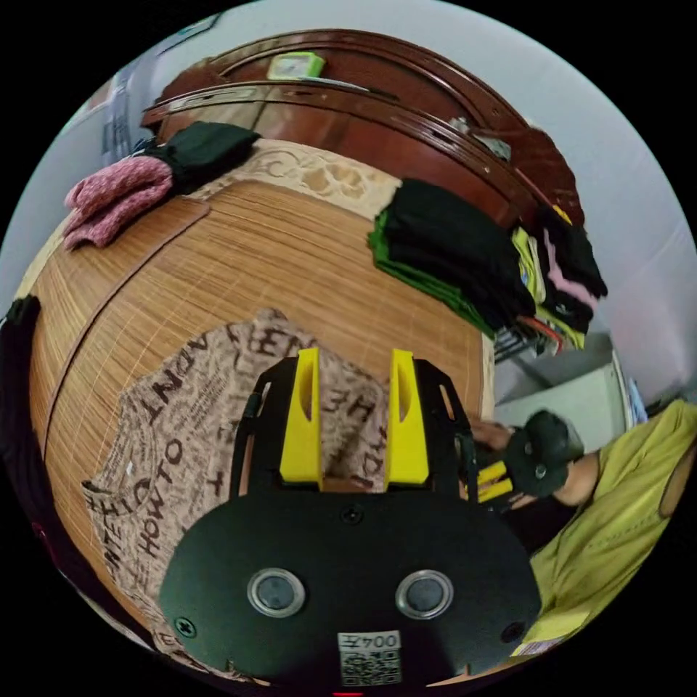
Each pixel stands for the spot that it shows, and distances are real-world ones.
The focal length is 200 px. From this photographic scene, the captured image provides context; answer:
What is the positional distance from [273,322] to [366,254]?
0.406 meters

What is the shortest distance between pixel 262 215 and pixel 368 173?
494 mm

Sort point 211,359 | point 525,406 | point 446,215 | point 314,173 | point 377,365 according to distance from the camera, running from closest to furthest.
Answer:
point 211,359
point 377,365
point 446,215
point 314,173
point 525,406

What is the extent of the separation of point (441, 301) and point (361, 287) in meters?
0.284

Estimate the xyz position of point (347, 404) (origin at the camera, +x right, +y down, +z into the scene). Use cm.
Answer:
(-0.7, 9.1, 37.0)

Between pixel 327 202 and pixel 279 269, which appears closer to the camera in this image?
pixel 279 269

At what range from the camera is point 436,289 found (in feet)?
1.977

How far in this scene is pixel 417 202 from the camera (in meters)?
0.567

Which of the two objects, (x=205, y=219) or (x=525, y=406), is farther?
(x=525, y=406)

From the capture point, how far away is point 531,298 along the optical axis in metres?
0.522

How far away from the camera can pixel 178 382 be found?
0.298 m

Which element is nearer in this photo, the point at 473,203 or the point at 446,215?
the point at 446,215

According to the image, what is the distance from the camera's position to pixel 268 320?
1.202 ft

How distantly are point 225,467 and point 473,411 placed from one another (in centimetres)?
57.6

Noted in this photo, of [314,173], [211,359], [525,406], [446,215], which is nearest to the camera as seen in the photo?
[211,359]

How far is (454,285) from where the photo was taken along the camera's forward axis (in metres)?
0.580

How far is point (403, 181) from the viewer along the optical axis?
0.649m

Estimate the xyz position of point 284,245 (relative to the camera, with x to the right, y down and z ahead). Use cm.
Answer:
(-18.9, -31.2, 52.5)

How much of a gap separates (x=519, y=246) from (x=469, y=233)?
55.6 centimetres

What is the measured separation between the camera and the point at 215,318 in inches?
15.05

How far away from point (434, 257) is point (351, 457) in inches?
21.56

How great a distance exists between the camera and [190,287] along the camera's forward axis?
38.5cm

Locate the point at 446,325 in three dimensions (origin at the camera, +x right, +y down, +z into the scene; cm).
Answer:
(29.3, -9.0, 59.4)
